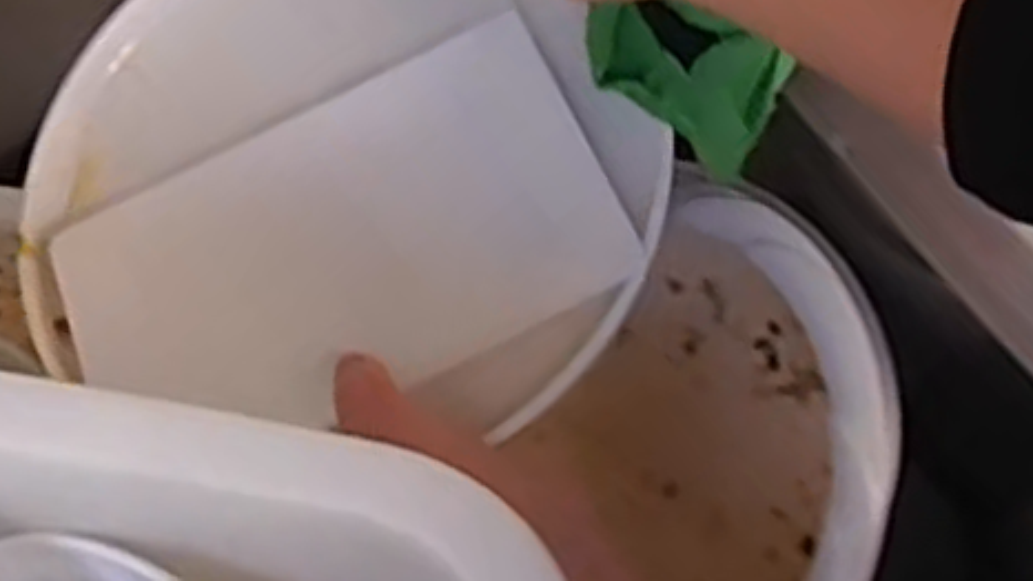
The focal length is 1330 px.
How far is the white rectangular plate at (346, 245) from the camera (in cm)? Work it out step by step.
Endpoints: (88, 384), (588, 141)
True size ≈ 22.2 cm
Size in pixels = √((588 − 88)² + (384 − 141)²) = 556 px
Distance = focal length × true size / size in pixels = 1330 × 22.2 / 556 = 53.1 cm
